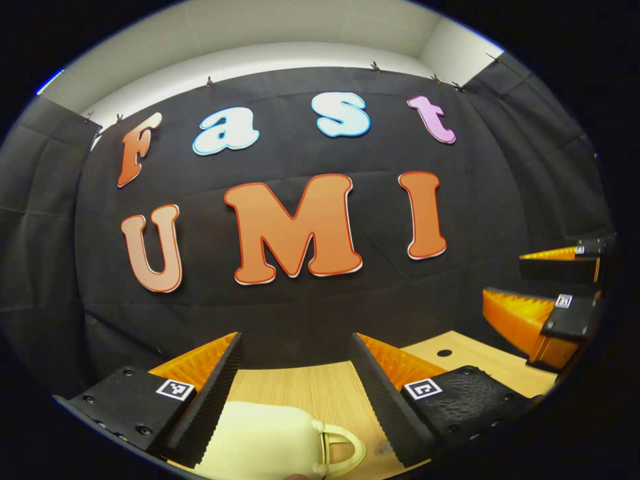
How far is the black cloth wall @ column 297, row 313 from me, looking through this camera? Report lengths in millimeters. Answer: 384 mm.
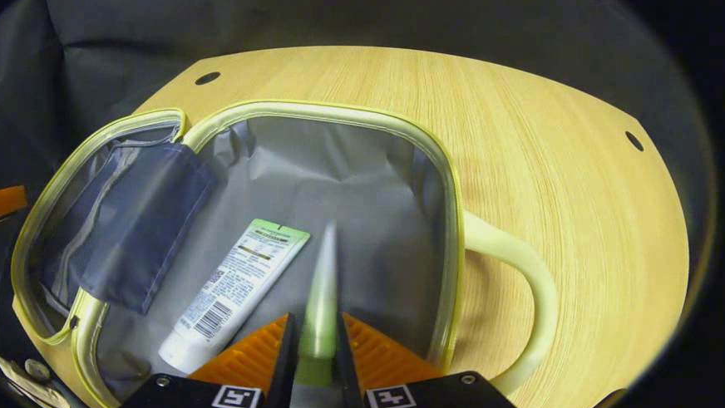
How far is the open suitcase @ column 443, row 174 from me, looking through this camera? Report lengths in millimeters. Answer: 160 mm.
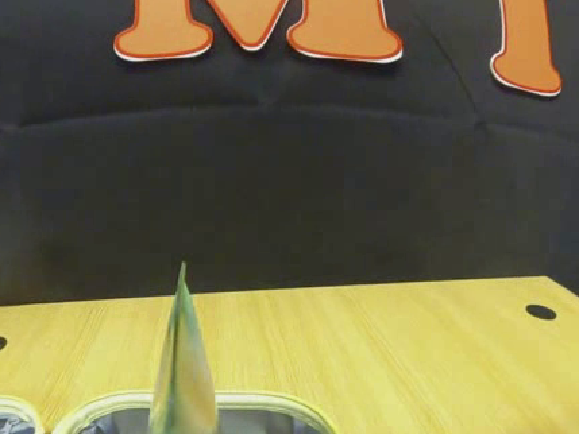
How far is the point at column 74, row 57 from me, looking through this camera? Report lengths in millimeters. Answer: 500 mm.
